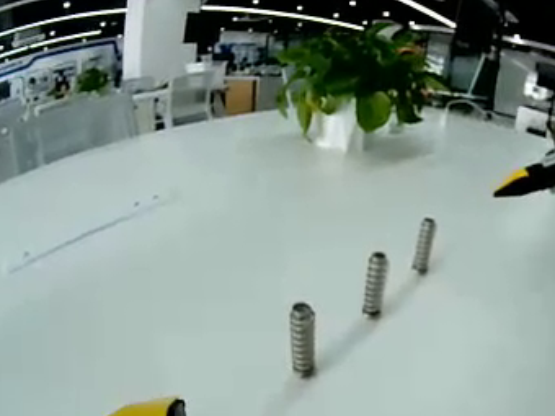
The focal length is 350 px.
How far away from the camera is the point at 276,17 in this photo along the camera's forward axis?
6090 millimetres

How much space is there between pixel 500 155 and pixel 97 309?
3.352 feet

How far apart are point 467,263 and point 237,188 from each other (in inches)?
14.28

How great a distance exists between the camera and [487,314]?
0.258 m

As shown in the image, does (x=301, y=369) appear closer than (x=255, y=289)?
Yes

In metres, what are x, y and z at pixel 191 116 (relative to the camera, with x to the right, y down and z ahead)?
(-0.837, -0.859, 3.127)

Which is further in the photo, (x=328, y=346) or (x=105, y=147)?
(x=105, y=147)

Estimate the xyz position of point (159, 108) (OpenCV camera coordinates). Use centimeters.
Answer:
(-112.3, -91.6, 296.9)

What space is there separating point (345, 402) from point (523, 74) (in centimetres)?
623.7

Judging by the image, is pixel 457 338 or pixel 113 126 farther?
pixel 113 126

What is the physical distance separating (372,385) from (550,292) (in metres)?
0.240

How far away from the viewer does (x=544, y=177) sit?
276 millimetres

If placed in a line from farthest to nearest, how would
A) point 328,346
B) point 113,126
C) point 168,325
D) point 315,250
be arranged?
point 113,126
point 315,250
point 168,325
point 328,346

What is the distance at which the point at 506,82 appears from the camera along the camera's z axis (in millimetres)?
4642

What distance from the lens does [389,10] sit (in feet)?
17.978

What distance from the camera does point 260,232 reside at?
16.37 inches

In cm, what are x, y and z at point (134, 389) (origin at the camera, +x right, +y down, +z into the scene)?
(-11.2, 12.1, 21.1)

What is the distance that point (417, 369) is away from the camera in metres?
0.213

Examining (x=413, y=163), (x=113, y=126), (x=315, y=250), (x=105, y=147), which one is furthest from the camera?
(x=113, y=126)

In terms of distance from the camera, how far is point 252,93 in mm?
4525

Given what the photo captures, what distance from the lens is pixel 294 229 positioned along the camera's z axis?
0.421 meters

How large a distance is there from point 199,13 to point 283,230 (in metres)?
3.992

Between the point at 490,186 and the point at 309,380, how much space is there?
570 mm
